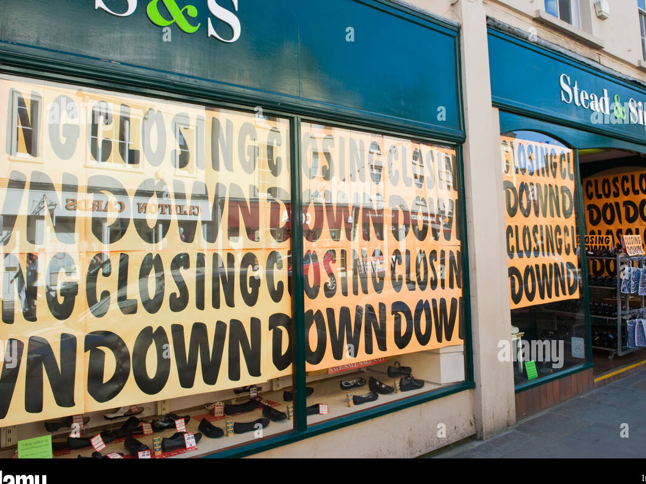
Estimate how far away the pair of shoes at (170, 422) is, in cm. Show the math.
Edge pixels: (151, 425), (190, 416)
Real size parallel to the image plane ~ 31.6 cm
Size in pixels = sqrt((190 - 151)**2 + (425 - 416)**2) = 40 px
Focal length ~ 460 px
Depth = focal length * real size / size in pixels = 460 * 31.6 / 40 = 363.4 cm
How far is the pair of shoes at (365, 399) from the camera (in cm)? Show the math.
Edge pixels: (352, 400), (378, 395)
Real size parallel to the image plane ~ 24.9 cm
Size in pixels = sqrt((378 - 352)**2 + (400 - 395)**2) = 26 px
Depth = focal length * real size / size in pixels = 460 * 24.9 / 26 = 440.5 cm
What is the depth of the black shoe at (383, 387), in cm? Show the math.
Edge pixels: (368, 380), (394, 392)
Real size parallel to the image plane ~ 28.5 cm
Size in pixels = sqrt((394 - 368)**2 + (392 - 380)**2) = 29 px
Depth = focal length * real size / size in pixels = 460 * 28.5 / 29 = 452.1 cm
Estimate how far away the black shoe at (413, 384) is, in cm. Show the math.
Edge pixels: (399, 385), (423, 380)
Real size parallel to the image plane ~ 25.5 cm
Size in pixels = sqrt((423 - 399)**2 + (385 - 380)**2) = 25 px
Depth = focal length * real size / size in pixels = 460 * 25.5 / 25 = 469.2 cm
